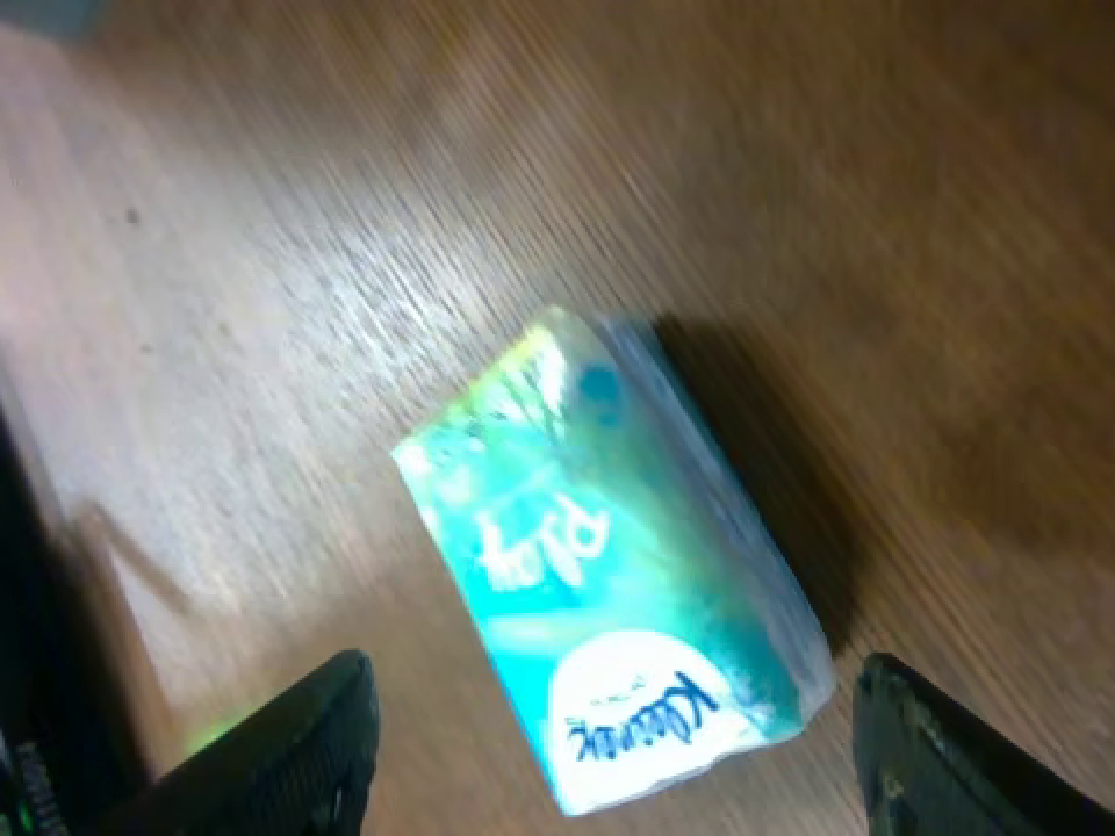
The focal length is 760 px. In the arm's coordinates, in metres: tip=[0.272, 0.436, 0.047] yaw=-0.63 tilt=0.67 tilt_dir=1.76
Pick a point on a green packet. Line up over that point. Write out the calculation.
Green packet: at (651, 635)
Going straight down, the gripper lands at: (686, 645)
Error right in the picture ≈ -0.006 m
Error up in the picture ≈ 0.001 m
Picture right, in the arm's axes = (cos(yaw), sin(yaw)) = (cos(-0.63), sin(-0.63)) = (0.808, -0.589)
Picture up, in the arm's axes = (-sin(yaw), cos(yaw)) = (0.589, 0.808)
Move = error right × picture right + error up × picture up = -0.006 × (0.808, -0.589) + 0.001 × (0.589, 0.808) = (-0.004, 0.004) m
New position = tip + move = (0.272, 0.436) + (-0.004, 0.004) = (0.268, 0.440) m
Distance to move = √((-0.004)² + 0.004²) = 0.006 m
Lined up to begin with (within 0.02 m)? 0.006 < 0.02, so yes
